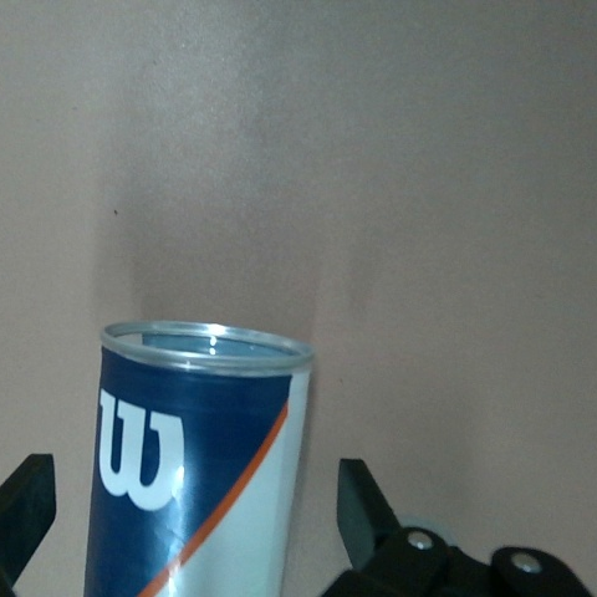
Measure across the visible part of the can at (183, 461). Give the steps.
Physical size ≈ 6.7 cm
Edges: (94, 456), (297, 469)
Size in pixels = √((297 − 94)² + (469 − 456)²) = 203 px
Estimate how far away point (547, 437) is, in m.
0.204
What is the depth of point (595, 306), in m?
0.199
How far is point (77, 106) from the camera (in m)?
0.211
